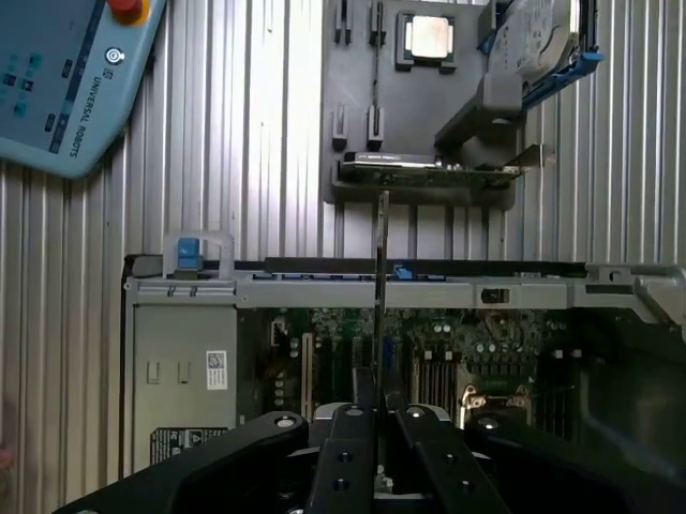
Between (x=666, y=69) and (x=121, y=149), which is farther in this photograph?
(x=666, y=69)

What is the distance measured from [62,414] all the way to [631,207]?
0.650m

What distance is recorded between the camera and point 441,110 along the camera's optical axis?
17.62 inches

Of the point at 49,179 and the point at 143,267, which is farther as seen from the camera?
the point at 49,179

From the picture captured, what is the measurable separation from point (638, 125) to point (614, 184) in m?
0.074

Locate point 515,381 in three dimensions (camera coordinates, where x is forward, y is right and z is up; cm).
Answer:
(44.0, 18.1, -12.6)

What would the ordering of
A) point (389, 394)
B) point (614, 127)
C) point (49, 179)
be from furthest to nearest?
point (614, 127)
point (49, 179)
point (389, 394)

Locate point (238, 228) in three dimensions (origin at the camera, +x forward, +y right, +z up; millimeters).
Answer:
(441, -108, 35)

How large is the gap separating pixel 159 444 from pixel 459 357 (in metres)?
0.281

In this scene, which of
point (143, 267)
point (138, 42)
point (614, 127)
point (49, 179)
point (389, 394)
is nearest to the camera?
point (389, 394)

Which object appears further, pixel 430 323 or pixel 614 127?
pixel 614 127

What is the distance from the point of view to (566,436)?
443mm

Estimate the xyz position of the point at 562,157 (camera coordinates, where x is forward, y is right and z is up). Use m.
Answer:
(0.466, 0.245, 0.116)

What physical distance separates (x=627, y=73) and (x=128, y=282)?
21.74 inches

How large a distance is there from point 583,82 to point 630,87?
0.056m

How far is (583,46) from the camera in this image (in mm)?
303

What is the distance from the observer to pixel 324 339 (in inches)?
16.82

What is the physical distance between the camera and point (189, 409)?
27.6cm

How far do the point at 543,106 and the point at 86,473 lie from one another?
0.623m

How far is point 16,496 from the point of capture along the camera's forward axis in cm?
41.8

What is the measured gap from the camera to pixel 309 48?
44.7 cm

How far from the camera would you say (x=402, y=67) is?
17.35 inches

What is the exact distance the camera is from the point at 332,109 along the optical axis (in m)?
0.441
